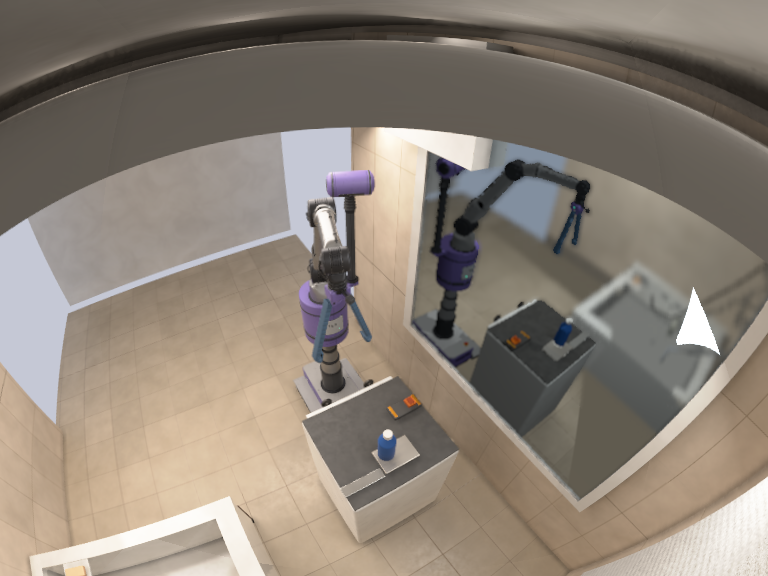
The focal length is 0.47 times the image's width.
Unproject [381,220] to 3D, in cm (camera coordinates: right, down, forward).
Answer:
(-1.7, -47.0, 249.5)

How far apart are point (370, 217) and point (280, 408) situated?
1.691 meters

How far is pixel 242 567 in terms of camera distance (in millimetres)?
1377

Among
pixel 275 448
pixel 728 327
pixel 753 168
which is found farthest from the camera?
pixel 275 448

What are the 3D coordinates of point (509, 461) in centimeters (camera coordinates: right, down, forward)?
(80.3, 111.0, 204.6)

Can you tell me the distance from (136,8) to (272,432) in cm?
280.4

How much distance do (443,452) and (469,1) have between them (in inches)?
70.54

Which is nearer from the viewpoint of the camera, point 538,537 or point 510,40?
point 510,40

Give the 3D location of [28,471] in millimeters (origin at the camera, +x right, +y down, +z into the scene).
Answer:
(-2607, 1346, 1484)

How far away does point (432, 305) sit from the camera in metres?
2.186

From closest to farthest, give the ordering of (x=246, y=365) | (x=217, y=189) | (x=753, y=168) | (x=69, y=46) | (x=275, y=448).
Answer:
(x=753, y=168) < (x=69, y=46) < (x=275, y=448) < (x=246, y=365) < (x=217, y=189)

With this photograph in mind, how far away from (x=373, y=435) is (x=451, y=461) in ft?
1.437

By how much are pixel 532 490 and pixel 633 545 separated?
0.771 m

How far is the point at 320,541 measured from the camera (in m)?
1.969

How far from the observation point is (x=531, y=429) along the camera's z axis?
1.706m

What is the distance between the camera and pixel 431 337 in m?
2.318

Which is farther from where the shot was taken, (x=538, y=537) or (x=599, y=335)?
(x=538, y=537)

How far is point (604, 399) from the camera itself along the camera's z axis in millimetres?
1247

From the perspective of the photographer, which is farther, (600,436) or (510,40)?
(600,436)

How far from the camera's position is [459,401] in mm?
2364

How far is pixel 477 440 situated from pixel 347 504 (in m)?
1.147

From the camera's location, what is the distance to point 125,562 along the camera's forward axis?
1.397 meters

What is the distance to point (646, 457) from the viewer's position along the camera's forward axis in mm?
1079
